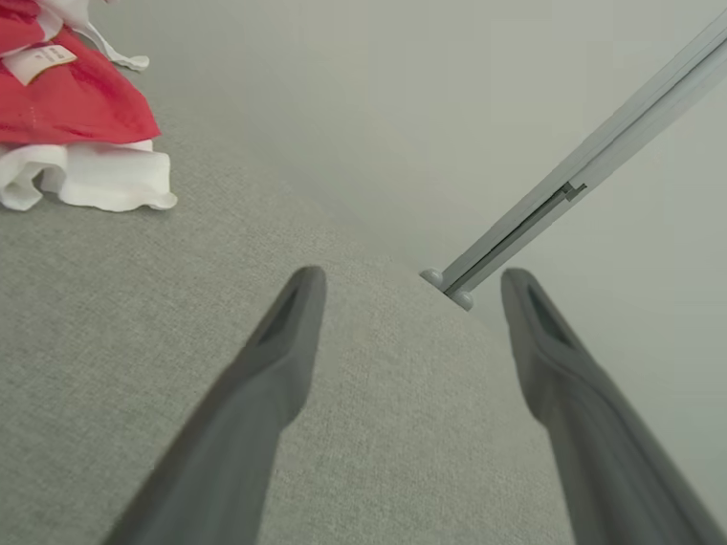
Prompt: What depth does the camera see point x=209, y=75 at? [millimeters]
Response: About 674 millimeters.

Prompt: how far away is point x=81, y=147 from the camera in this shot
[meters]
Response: About 0.263 meters.

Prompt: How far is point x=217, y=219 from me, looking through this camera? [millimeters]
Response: About 323 millimeters.

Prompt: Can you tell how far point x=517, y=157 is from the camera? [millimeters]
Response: About 646 millimeters.

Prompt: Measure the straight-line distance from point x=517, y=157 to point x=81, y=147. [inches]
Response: About 21.4 inches.

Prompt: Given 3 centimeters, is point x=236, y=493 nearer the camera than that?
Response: No.

